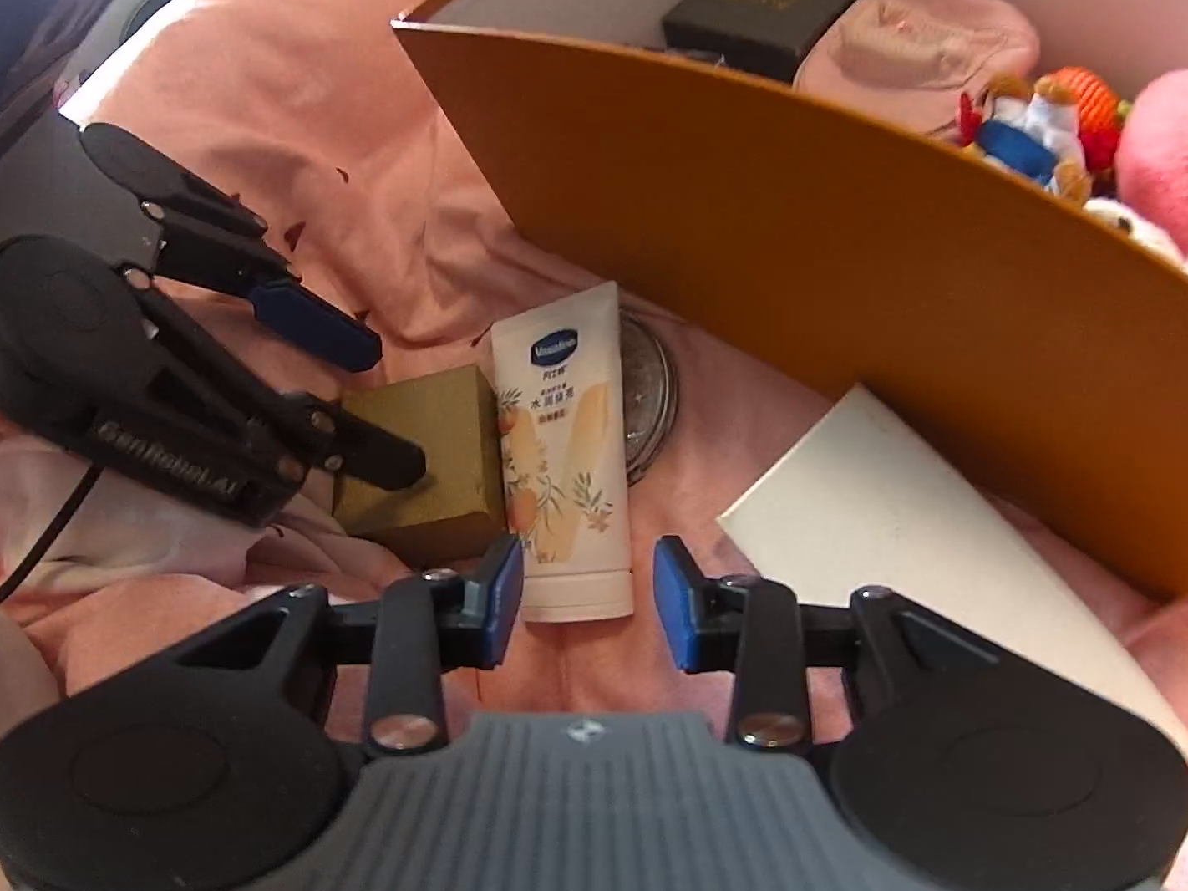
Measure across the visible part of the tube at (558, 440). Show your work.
Physical span ≈ 11.4 cm
Opposite edges: (552, 303), (567, 622)
Span in the image = √((567 − 552)² + (622 − 303)²) = 319 px
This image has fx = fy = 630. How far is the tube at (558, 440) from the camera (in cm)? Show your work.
Distance = focal length × physical span / span in the image = 630 × 11.4 / 319 = 22.5 cm
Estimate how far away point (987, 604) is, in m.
0.131
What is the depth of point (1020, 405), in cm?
12.9
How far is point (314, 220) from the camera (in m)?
0.250
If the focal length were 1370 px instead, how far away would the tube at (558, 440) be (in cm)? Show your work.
Distance = focal length × physical span / span in the image = 1370 × 11.4 / 319 = 49.0 cm
